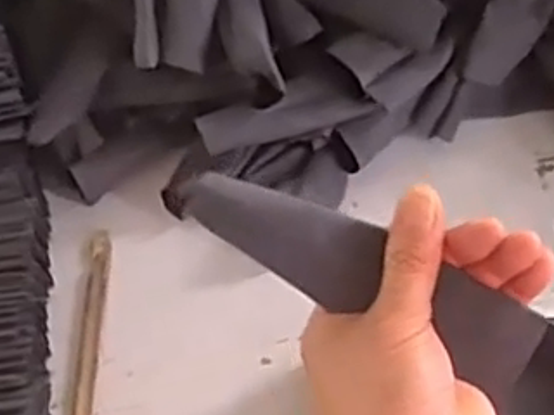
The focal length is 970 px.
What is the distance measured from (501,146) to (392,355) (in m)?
0.347

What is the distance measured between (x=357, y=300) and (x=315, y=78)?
0.286m

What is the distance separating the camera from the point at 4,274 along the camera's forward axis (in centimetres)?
60.3

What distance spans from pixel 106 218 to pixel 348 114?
17.7 centimetres

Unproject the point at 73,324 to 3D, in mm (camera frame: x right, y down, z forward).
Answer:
(-128, 75, 631)

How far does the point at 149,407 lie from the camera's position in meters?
0.596

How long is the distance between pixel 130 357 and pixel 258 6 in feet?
0.777

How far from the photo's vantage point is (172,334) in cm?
61.7

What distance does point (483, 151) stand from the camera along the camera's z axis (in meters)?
0.670

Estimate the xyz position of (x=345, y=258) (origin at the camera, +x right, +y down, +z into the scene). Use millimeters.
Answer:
(28, 21, 388)

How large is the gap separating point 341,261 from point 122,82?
0.326 metres

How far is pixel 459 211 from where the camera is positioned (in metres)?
0.653

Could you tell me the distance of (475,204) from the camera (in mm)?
651

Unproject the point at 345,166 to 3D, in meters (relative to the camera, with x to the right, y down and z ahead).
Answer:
(0.047, -0.027, 0.648)

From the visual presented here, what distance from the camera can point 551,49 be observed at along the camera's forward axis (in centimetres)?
64.9

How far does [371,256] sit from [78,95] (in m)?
0.336

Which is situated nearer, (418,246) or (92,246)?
(418,246)

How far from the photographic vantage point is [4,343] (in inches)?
22.88

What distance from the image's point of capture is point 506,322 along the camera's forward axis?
382 millimetres
